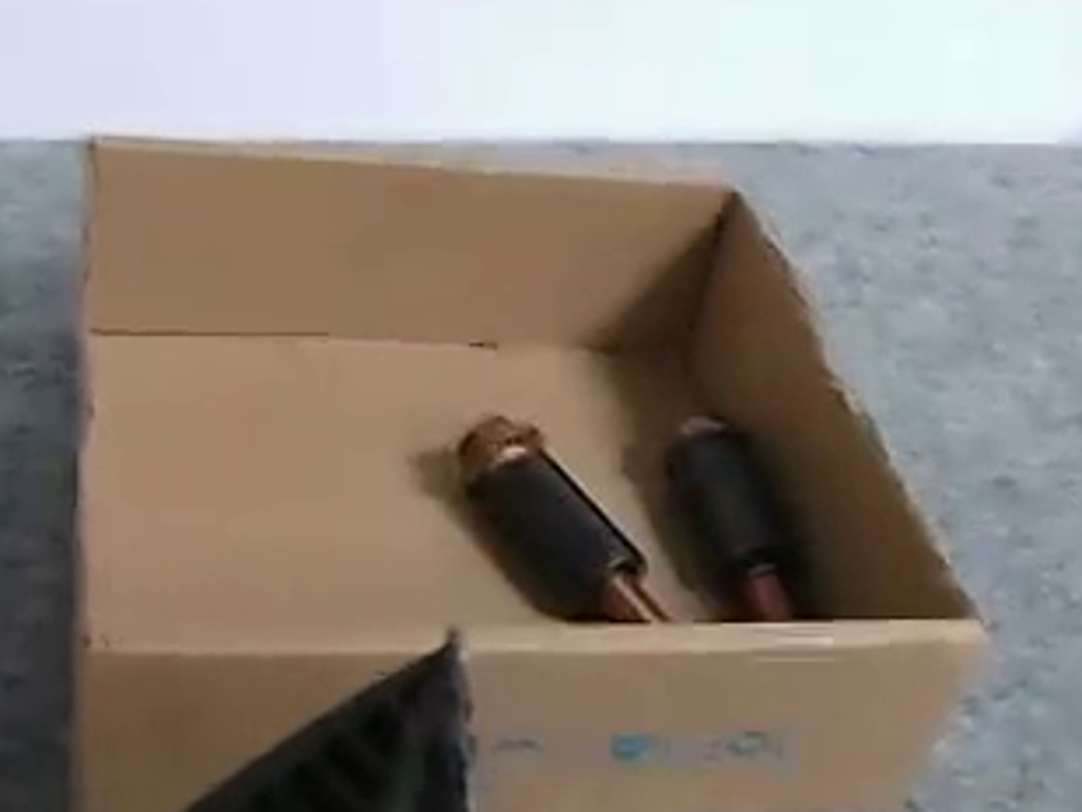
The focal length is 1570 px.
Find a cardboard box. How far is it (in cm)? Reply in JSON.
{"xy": [309, 320], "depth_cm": 37.4}
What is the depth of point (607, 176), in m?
0.37
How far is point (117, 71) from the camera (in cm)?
42.7
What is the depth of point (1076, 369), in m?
0.44
